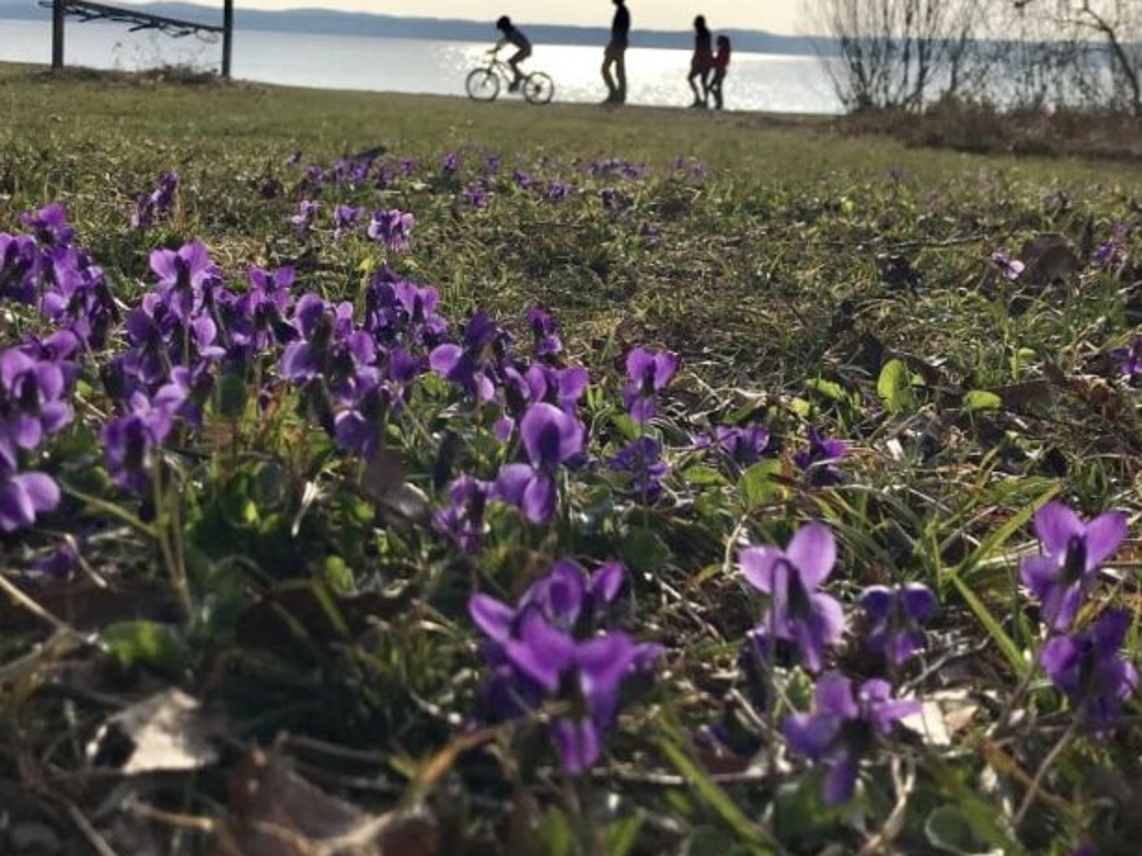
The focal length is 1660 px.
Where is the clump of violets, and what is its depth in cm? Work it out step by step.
Position in the image: (561, 658)
Endpoints: (546, 574), (583, 769)
Size in pixels = √((583 − 546)² + (769 − 574)²) = 198 px
Real size ≈ 3.4 cm
Depth = focal length × real size ÷ size in pixels = 1660 × 3.4 ÷ 198 = 28.5 cm
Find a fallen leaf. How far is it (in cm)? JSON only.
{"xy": [324, 830], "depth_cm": 28.4}
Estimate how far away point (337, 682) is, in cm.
29.7
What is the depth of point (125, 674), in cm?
29.6
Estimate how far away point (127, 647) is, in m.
0.29
